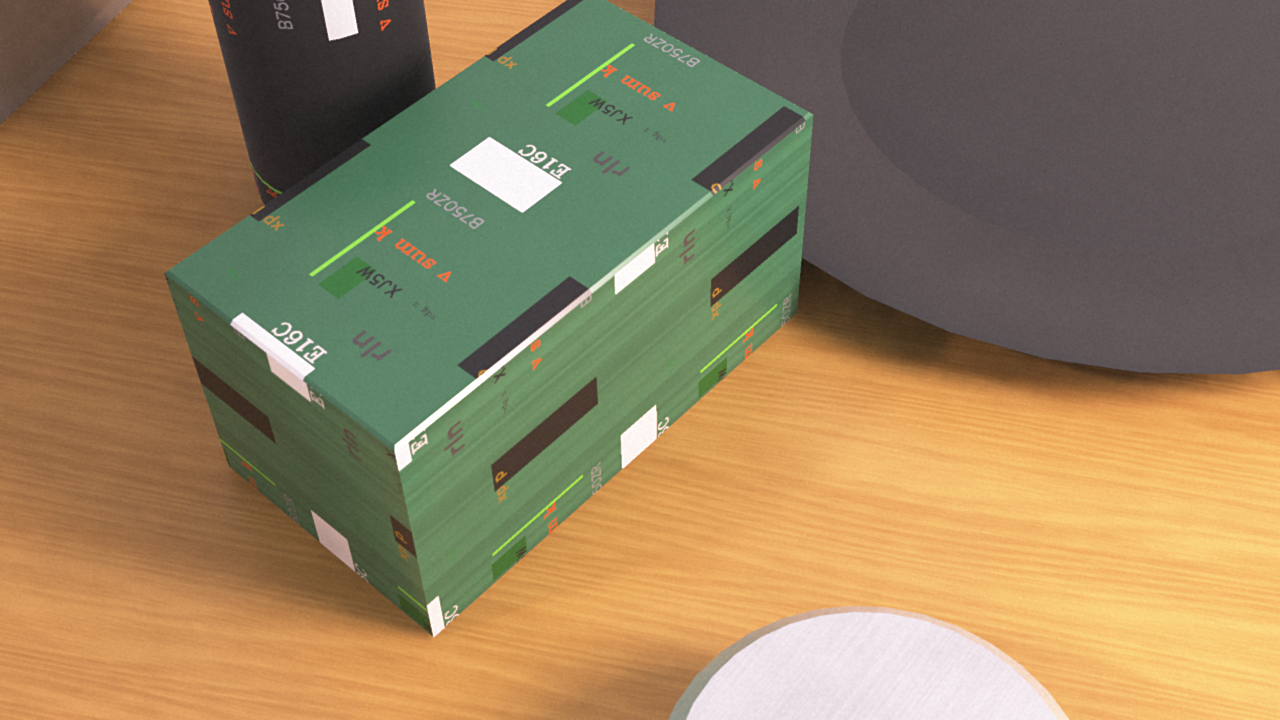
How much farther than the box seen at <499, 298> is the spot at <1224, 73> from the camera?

That's about 14.4cm.

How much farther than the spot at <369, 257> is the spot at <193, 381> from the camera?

That's about 7.0cm.

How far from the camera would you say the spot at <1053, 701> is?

Around 32.6cm.

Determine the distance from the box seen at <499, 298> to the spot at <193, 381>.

Somewhere around 11.6cm.

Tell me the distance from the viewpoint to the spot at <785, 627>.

It's about 33.5cm away.

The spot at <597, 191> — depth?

It's 36.8cm away.

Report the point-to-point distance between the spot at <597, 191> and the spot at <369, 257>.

Around 5.2cm.

